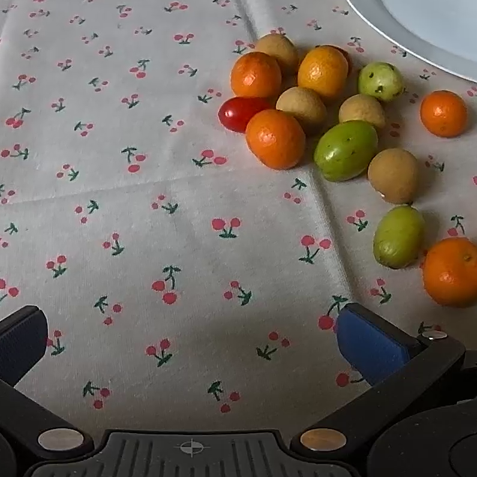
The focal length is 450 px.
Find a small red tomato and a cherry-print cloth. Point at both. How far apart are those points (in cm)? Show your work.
Small red tomato: pixel (237, 112), depth ≈ 24.0 cm
Cherry-print cloth: pixel (84, 185), depth ≈ 23.8 cm
Gap in the image plane ≈ 9.2 cm
Depth gap = 24.0 - 23.8 = 0.2 cm
Straight-line distance = √(gap in the image plane² + depth gap²) = √(9.2² + 0.2²) = 9.2 cm
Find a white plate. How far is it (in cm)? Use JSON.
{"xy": [454, 15], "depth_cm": 30.1}
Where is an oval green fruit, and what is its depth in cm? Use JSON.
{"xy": [397, 242], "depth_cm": 18.6}
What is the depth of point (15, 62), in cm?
30.3
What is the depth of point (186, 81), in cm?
27.8
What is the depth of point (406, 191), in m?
0.203
